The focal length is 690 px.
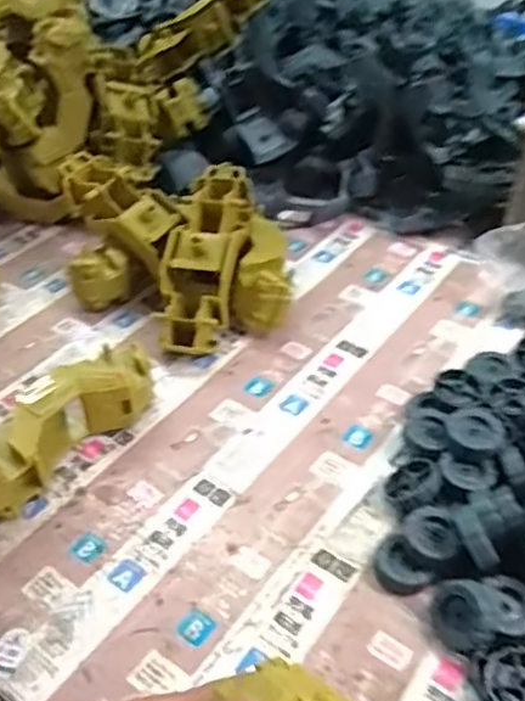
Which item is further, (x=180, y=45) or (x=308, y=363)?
(x=180, y=45)

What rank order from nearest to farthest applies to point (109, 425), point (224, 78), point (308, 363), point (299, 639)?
1. point (299, 639)
2. point (109, 425)
3. point (308, 363)
4. point (224, 78)

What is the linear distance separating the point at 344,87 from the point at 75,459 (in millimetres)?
467

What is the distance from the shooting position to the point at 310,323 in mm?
632

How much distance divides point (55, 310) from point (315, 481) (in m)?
0.320

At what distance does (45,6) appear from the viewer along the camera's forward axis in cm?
79.8

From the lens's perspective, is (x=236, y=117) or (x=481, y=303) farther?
(x=236, y=117)

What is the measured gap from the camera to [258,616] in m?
0.420

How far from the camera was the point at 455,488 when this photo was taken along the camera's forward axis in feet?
1.525

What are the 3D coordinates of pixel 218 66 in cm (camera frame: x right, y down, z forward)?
(-5.1, -32.4, 81.6)

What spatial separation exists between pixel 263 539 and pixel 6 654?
0.173 m

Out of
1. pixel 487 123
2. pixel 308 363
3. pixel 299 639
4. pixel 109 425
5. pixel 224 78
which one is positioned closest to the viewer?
pixel 299 639

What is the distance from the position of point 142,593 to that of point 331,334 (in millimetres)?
288

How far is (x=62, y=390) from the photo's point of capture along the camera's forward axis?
1.633 feet

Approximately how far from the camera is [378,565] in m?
0.436

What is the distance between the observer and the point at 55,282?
0.699 meters

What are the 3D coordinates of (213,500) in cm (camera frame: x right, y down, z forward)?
(-3.5, 10.7, 48.7)

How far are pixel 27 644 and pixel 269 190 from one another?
0.545 m

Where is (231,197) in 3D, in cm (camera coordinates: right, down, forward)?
(-2.8, -13.5, 62.5)

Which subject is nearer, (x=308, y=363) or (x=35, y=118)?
(x=308, y=363)

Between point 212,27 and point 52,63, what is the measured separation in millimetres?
202

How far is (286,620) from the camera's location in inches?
16.50

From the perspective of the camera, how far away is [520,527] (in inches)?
16.67
